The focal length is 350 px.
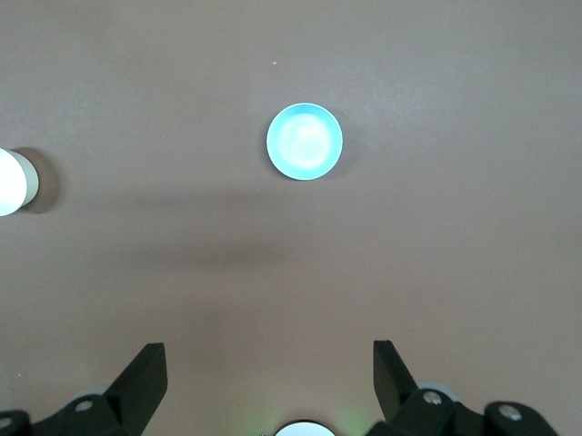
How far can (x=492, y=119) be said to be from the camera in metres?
0.574

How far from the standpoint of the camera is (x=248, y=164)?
2.002ft

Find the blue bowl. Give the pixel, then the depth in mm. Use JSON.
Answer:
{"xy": [305, 142], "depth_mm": 592}

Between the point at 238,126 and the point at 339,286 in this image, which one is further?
the point at 339,286

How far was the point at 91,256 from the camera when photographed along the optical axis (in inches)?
26.03

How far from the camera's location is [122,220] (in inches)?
25.30

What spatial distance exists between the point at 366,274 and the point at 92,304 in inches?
20.92

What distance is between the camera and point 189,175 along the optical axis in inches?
24.37

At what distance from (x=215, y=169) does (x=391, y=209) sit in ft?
1.036

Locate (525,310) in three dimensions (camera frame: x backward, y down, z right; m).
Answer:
(-0.643, 0.168, 0.428)

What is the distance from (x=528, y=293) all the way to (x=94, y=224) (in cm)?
80.8

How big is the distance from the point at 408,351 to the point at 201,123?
0.570 metres

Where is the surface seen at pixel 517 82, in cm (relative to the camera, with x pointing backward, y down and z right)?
(-56.0, -22.1, 36.1)

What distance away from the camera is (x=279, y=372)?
27.37 inches

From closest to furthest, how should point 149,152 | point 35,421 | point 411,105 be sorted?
1. point 411,105
2. point 149,152
3. point 35,421

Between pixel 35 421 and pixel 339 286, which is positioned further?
pixel 35 421

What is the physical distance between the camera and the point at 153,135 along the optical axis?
23.88 inches

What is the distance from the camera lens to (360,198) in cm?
61.4
